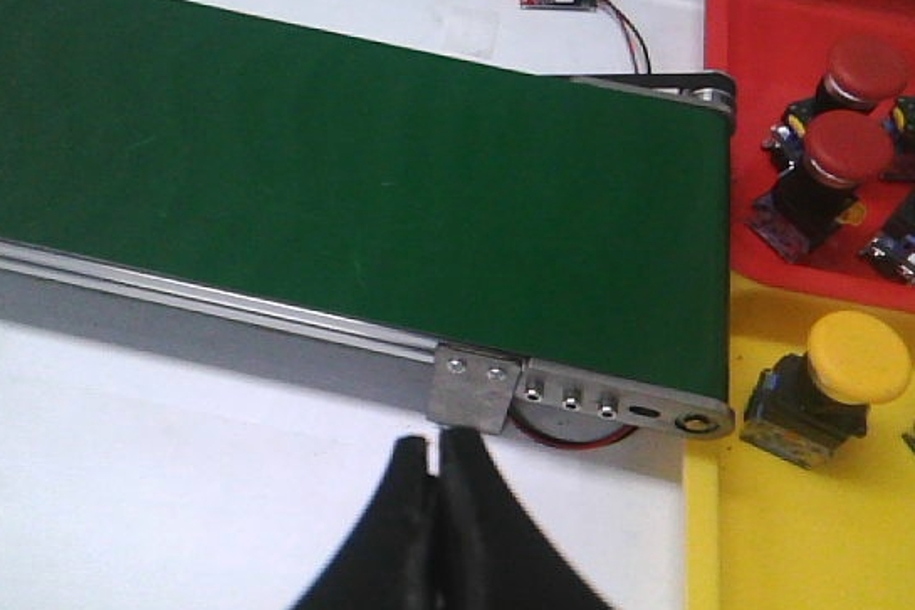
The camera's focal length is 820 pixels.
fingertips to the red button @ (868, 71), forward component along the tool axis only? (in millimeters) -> About 302 mm.
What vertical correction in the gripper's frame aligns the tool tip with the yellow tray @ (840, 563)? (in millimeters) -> Shift 162 mm down.
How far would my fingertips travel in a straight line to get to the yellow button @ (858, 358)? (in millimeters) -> I estimate 247 mm.
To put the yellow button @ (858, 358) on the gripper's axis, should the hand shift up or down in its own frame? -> It's down in the gripper's frame.
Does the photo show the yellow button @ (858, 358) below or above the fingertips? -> The yellow button @ (858, 358) appears above the fingertips in the photo.
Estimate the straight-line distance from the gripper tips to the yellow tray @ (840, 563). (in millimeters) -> Something like 295 mm.
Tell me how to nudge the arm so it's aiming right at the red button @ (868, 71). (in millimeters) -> 200 mm right and 21 mm up.
